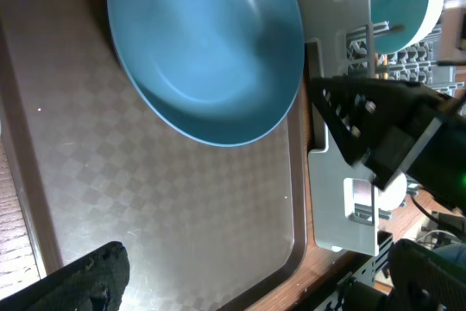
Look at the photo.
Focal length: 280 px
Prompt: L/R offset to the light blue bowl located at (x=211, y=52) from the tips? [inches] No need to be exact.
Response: 2 in left

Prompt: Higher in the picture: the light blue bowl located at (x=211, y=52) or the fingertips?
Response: the light blue bowl located at (x=211, y=52)

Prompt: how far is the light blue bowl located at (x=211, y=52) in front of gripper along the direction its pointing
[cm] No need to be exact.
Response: 24 cm

